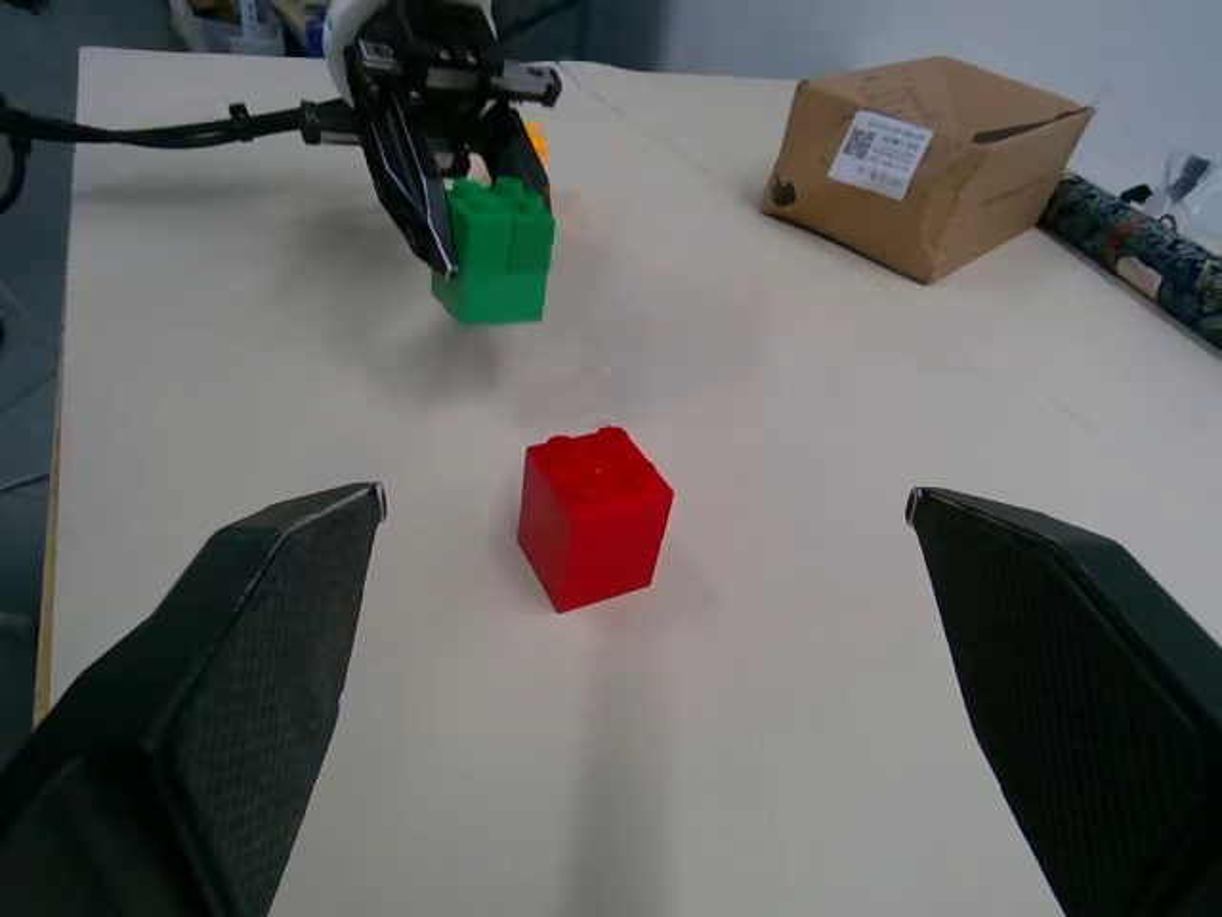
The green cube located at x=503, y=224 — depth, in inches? It's 9.4 inches away.
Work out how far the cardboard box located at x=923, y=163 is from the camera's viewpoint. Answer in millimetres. 401 millimetres.
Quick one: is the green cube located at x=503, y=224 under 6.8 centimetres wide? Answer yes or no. yes
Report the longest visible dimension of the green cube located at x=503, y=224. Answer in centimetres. Around 4.8 centimetres, longest side.
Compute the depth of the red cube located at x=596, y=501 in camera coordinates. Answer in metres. Roughly 0.184 metres.
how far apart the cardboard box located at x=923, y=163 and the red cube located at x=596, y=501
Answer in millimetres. roughly 326 millimetres
